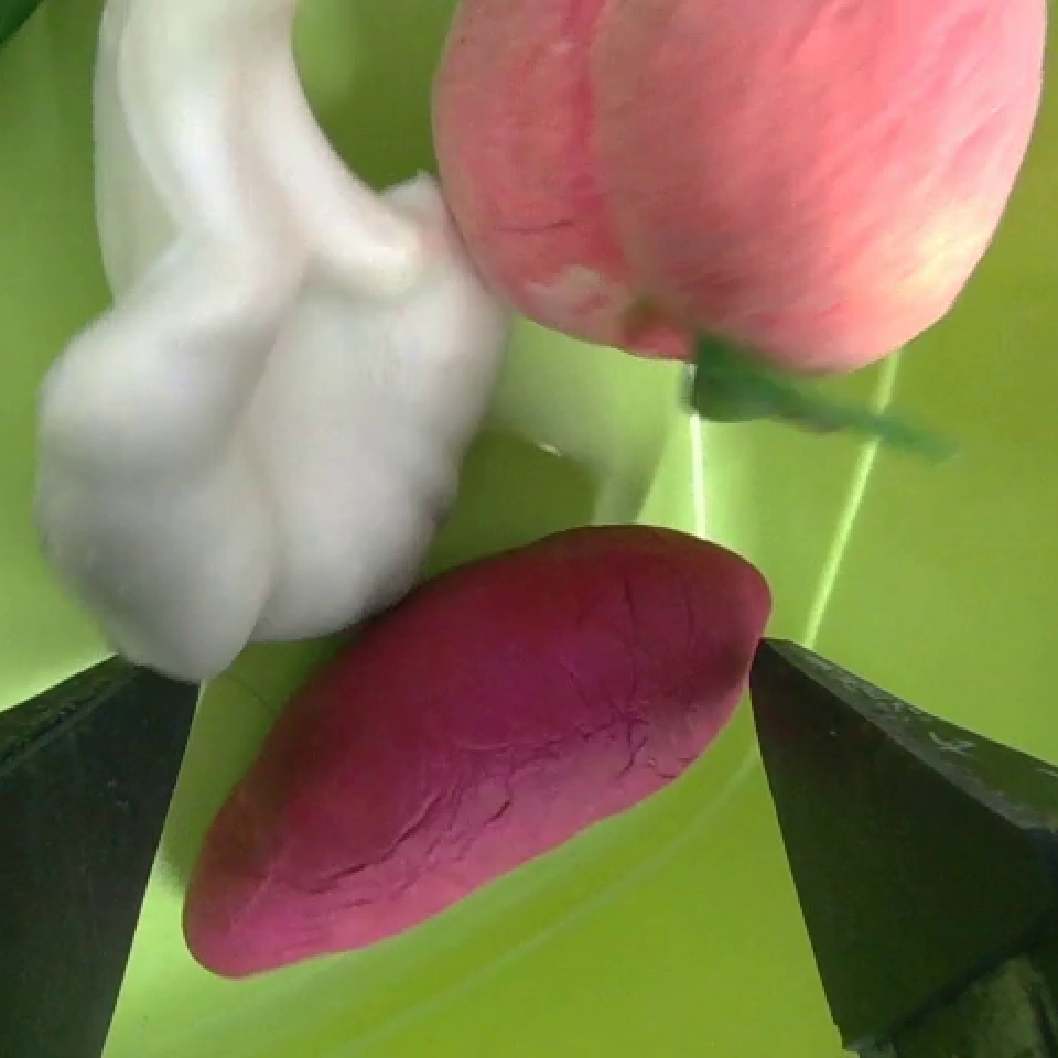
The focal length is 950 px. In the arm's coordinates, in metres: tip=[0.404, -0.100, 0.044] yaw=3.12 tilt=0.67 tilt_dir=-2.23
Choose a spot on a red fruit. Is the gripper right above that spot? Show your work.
Red fruit: at (527, 699)
Spot straight below the gripper: (469, 658)
Offset right in the image ≈ 0.000 m
Offset up in the image ≈ 0.002 m
Image right, in the arm's axes = (cos(yaw), sin(yaw)) = (cos(3.12), sin(3.12)) = (-1.000, 0.022)
Image up, in the arm's axes = (-sin(yaw), cos(yaw)) = (-0.022, -1.000)
Move = offset right × image right + offset up × image up = 0.000 × (-1.000, 0.022) + 0.002 × (-0.022, -1.000) = (0.000, -0.002) m
Goal = tip + move = (0.404, -0.100) + (0.000, -0.002) = (0.404, -0.102) m
Length of the move = √(0.000² + (-0.002)²) = 0.002 m
Lined up (within 0.02 m)? 0.002 < 0.02, so yes
